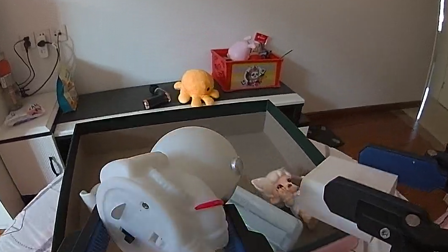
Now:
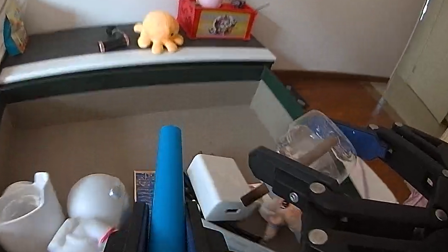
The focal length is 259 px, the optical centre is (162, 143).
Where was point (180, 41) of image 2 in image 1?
[216, 95]
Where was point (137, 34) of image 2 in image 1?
[177, 91]
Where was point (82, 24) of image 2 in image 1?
[127, 84]
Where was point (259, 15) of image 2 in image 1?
[286, 62]
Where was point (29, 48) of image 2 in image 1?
[80, 107]
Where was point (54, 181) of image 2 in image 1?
hidden
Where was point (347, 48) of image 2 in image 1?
[374, 80]
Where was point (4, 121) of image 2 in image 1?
[80, 145]
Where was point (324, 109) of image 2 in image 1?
[359, 144]
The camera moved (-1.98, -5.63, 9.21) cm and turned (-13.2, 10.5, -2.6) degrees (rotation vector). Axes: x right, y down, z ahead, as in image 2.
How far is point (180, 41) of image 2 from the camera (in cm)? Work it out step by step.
In image 1: (216, 95)
Lens distortion: too large to triangulate
Depth by eye ≈ 101.6 cm
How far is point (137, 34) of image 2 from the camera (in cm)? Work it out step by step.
In image 1: (177, 91)
Lens distortion: too large to triangulate
Depth by eye ≈ 105.7 cm
